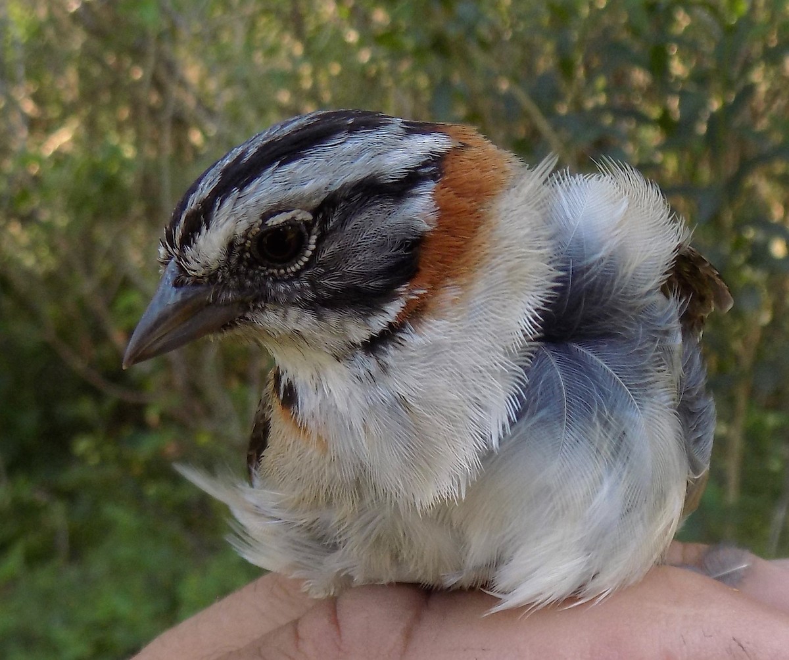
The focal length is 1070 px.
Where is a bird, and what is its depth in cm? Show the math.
Location: (445, 356)
Edges: (175, 210), (701, 489)
Size in pixels = sqrt((701 - 175)^2 + (489 - 210)^2) = 595 px
Physical size ≈ 5.3 cm
Distance = focal length * physical size / size in pixels = 1070 * 5.3 / 595 = 9.5 cm
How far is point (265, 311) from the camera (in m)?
0.09
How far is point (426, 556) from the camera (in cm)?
10.0
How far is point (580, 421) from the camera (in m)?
0.09
